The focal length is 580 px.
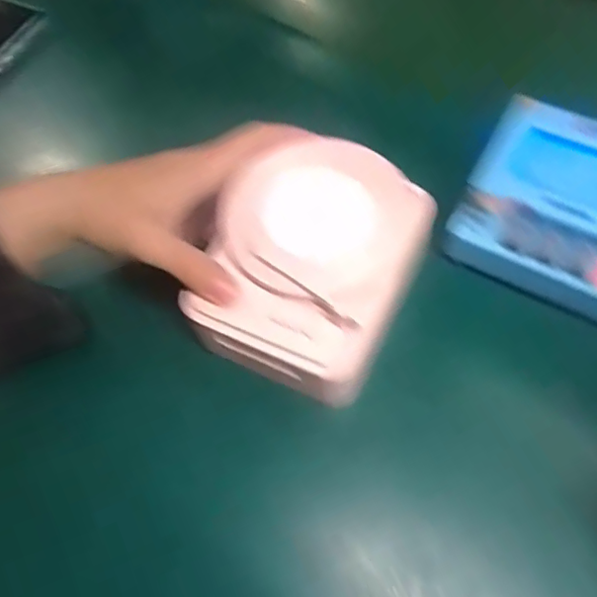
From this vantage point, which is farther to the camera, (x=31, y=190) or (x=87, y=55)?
(x=87, y=55)

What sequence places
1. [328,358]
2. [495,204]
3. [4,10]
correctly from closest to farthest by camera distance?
1. [328,358]
2. [495,204]
3. [4,10]

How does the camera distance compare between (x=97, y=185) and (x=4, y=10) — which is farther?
(x=4, y=10)

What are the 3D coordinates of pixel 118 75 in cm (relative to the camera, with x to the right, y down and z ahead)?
(-16.5, -20.3, 53.0)

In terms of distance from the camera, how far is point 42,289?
320mm

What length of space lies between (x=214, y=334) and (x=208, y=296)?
0.79 inches

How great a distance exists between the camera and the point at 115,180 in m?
0.31

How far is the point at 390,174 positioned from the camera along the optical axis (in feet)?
1.06

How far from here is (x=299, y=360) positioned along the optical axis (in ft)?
0.93

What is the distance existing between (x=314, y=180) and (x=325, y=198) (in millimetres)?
14

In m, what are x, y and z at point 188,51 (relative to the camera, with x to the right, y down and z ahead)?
(-0.098, -0.220, 0.517)

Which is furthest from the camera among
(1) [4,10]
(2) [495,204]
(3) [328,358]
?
(1) [4,10]

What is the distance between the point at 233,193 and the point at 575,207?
185 millimetres

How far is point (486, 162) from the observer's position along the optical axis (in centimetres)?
32.4

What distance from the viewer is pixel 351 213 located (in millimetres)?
311

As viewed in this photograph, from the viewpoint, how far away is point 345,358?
283 millimetres

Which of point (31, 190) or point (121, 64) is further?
point (121, 64)

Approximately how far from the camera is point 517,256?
313 millimetres

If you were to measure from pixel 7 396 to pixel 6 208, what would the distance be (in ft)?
0.38

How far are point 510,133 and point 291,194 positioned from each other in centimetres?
13.0

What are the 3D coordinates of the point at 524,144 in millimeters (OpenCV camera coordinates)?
(128, -87, 330)

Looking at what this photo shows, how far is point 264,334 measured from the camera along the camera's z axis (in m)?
0.29

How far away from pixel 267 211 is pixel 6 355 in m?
0.17
